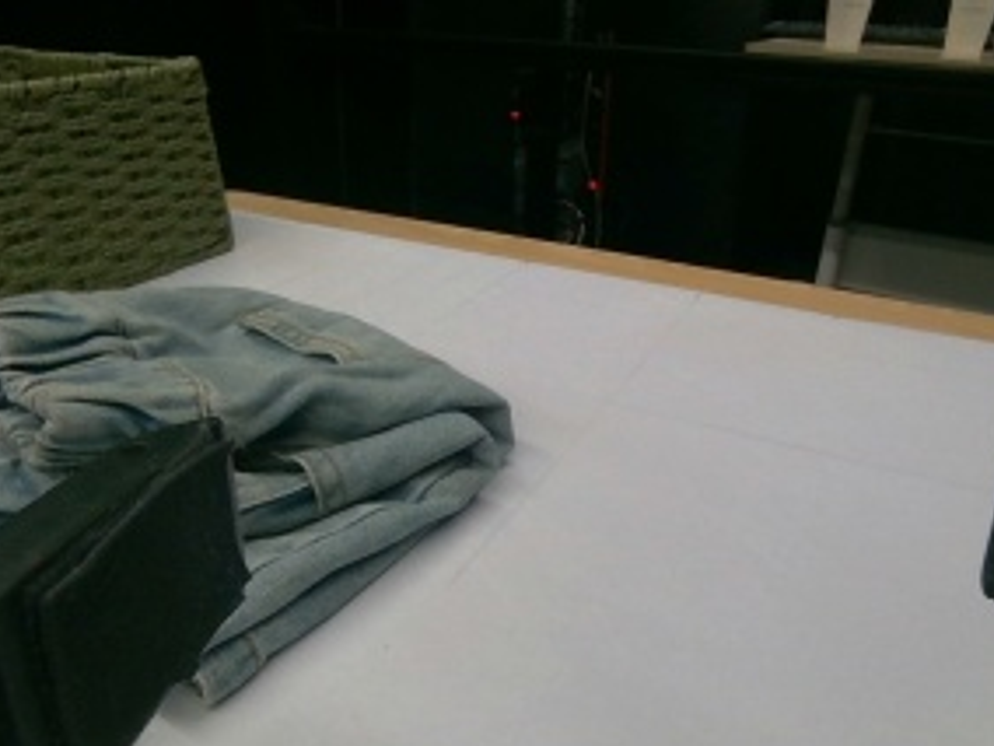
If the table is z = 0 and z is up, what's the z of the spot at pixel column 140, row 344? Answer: Roughly 51 millimeters.
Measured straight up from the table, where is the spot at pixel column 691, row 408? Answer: Roughly 0 millimeters.
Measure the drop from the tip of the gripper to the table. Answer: Roughly 110 millimeters.
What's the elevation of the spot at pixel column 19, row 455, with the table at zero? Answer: Roughly 46 millimeters.
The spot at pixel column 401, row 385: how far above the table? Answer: Roughly 43 millimeters.
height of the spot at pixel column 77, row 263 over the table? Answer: Roughly 24 millimeters.
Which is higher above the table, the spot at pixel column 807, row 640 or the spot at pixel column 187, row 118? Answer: The spot at pixel column 187, row 118.
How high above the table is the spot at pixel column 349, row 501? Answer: Roughly 20 millimeters.
